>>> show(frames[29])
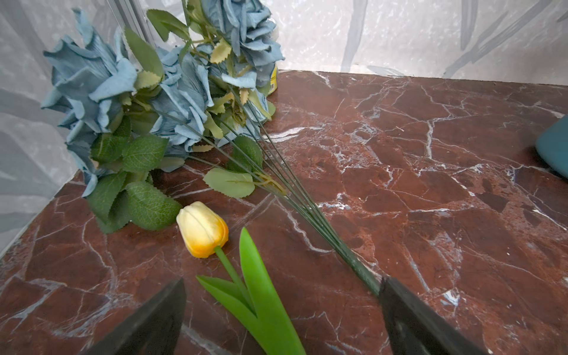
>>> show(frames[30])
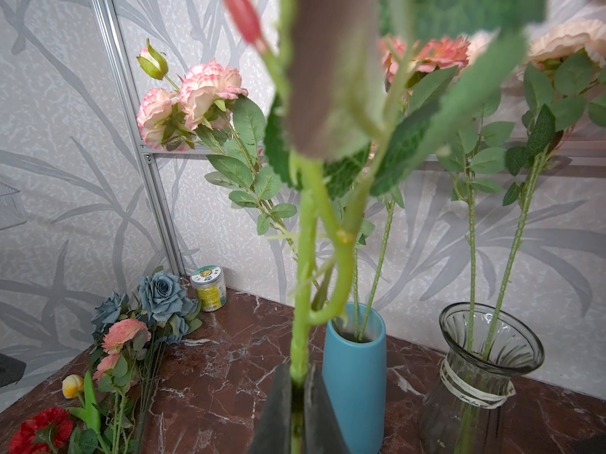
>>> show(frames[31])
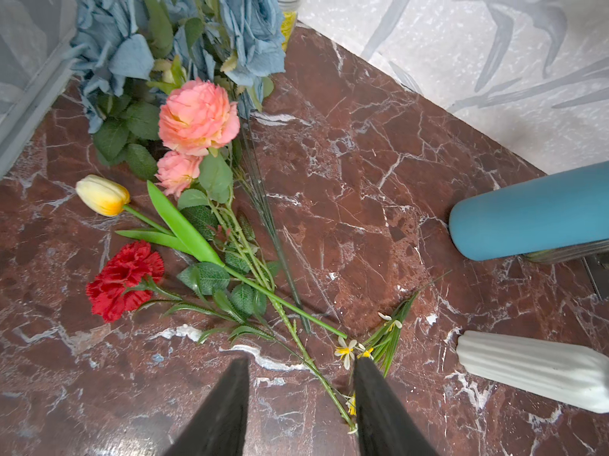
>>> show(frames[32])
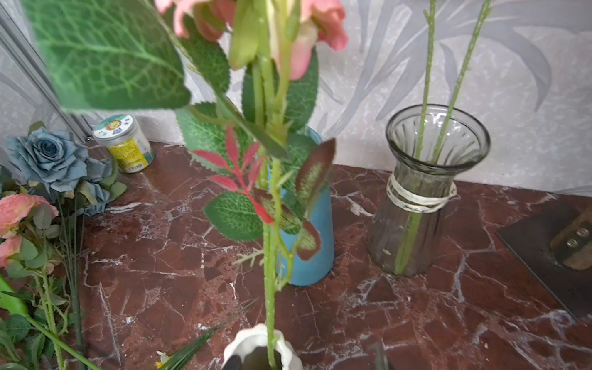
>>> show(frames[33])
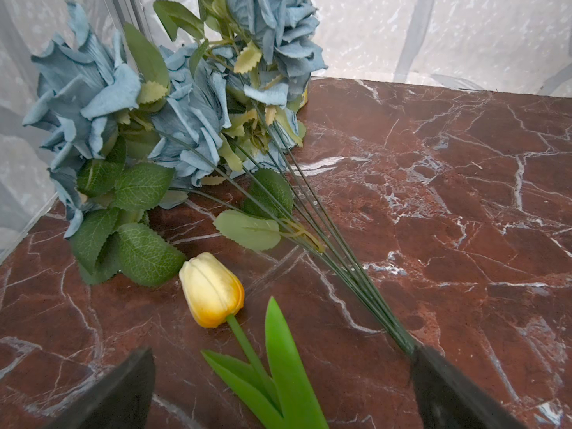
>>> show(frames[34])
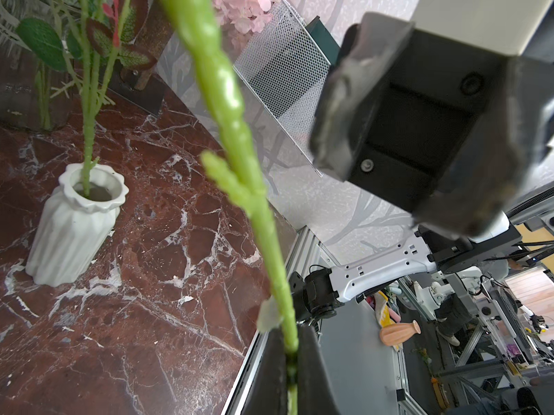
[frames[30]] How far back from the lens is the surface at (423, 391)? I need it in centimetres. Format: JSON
{"result_cm": 46.8}
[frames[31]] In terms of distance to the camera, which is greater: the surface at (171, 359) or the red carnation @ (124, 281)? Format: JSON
{"result": "surface at (171, 359)"}
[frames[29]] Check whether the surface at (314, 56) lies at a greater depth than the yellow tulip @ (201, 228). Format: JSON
{"result": true}
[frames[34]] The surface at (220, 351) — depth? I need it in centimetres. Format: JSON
{"result_cm": 41.8}
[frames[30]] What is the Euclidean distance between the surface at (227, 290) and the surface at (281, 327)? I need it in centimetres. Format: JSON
{"result_cm": 22.4}
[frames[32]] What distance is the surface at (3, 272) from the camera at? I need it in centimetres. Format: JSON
{"result_cm": 46.3}
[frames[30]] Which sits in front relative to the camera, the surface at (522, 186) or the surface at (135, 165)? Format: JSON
{"result": "surface at (522, 186)"}
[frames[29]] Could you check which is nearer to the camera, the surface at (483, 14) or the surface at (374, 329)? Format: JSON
{"result": "surface at (374, 329)"}
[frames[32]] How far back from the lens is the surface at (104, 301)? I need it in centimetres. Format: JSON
{"result_cm": 43.4}
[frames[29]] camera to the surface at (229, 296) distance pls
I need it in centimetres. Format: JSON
{"result_cm": 14.3}
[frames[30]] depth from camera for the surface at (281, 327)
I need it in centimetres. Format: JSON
{"result_cm": 61.6}
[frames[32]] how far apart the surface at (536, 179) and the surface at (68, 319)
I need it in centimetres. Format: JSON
{"result_cm": 81.2}
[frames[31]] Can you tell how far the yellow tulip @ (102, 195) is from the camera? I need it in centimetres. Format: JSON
{"result_cm": 25.3}
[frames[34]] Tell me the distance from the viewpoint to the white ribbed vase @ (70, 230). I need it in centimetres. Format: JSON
{"result_cm": 24.2}
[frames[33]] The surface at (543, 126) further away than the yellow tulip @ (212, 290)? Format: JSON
{"result": true}
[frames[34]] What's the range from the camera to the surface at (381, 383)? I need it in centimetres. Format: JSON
{"result_cm": 67.7}
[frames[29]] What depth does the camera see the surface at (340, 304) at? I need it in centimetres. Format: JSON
{"result_cm": 15.1}
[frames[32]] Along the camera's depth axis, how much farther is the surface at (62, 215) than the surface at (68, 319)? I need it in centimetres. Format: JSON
{"result_cm": 6.7}
